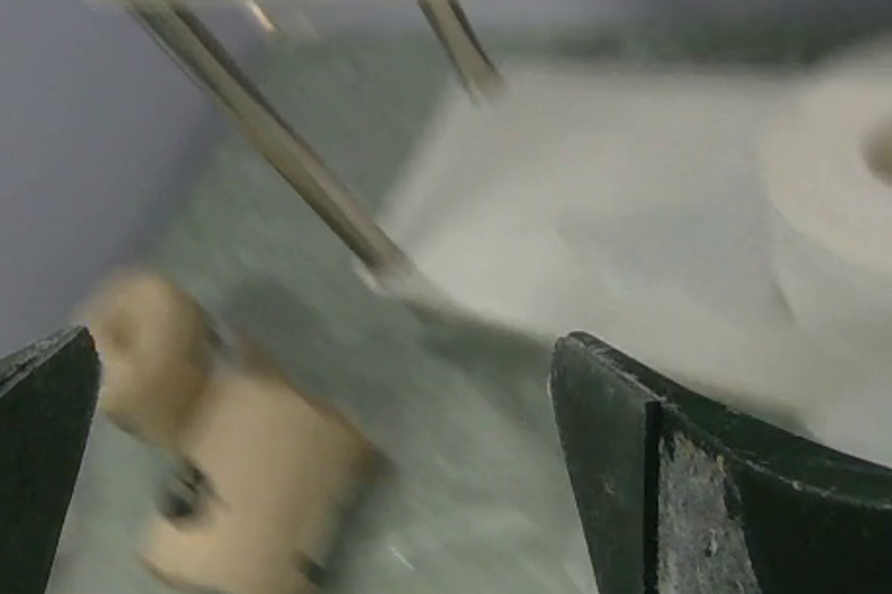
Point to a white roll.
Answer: x=885, y=180
